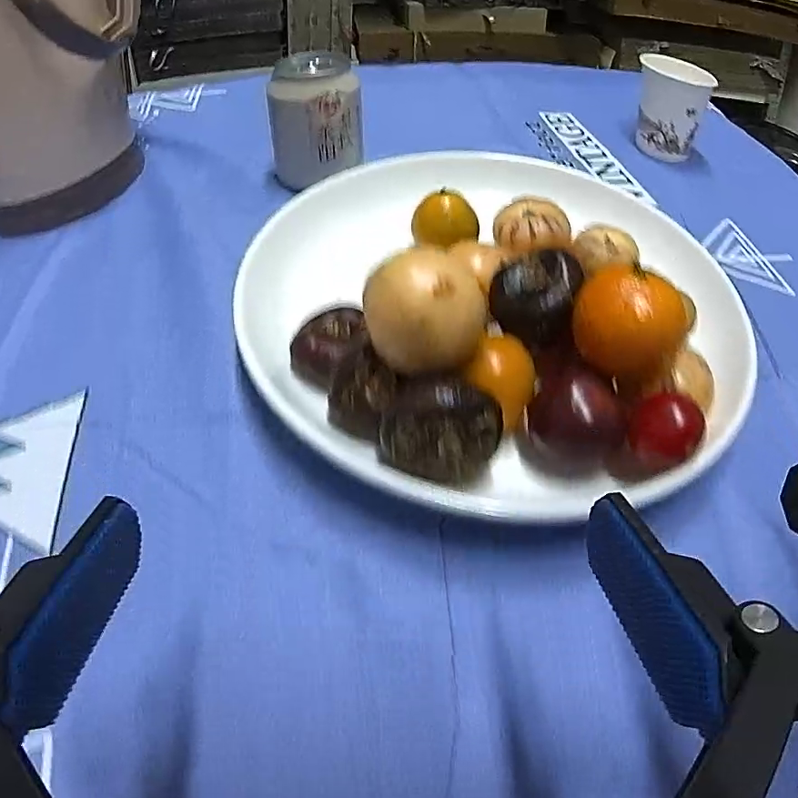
**Question:** Turning the camera which way, right or left, would succeed in moving the paper cup toward the centre of the frame?
**Answer:** right

**Question:** After a 180-degree roll of the camera about its lens axis, is the pale round fruit at pixel column 424, row 311 pictured to the left or right of the paper cup?
**Answer:** right

